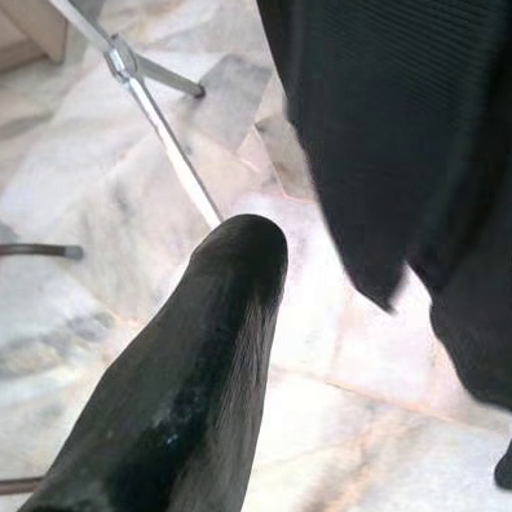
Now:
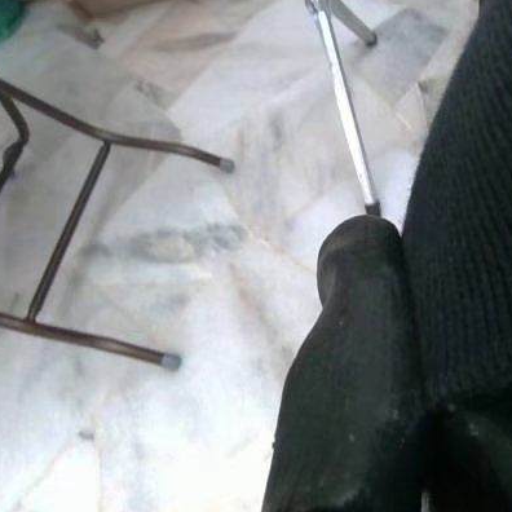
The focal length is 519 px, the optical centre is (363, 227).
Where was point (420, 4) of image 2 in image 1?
[240, 48]
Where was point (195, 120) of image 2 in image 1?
[28, 213]
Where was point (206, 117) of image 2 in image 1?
[38, 206]
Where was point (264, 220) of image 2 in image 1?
[128, 300]
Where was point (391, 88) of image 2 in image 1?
[229, 135]
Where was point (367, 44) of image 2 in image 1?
[196, 97]
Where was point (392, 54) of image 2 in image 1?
[223, 102]
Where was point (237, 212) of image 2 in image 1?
[97, 299]
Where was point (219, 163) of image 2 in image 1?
[64, 253]
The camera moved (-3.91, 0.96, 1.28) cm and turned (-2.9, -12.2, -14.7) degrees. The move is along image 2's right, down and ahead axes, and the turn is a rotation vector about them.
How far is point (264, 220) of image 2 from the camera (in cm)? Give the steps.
Match in image 1: (128, 300)
Lens distortion: small
Corrected for the turn = (128, 300) rotated by (2.9, 12.2, 14.7) degrees = (244, 226)
Shift in x = 244 - 264 = -20 px
Pixels from centre = 244 - 363 = -119 px
Depth = (focal length * move right - pixels from centre * move ahead) / shift = (519 * (-3.91) - (-119) * 1.28) / (-20) = (-2029.29 - (-152.32)) / (-20) = -1876.97 / (-20) = 93.8 cm
